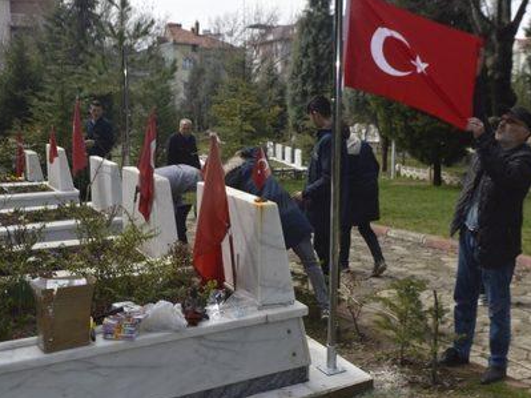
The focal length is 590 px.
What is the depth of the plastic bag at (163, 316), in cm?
350.0
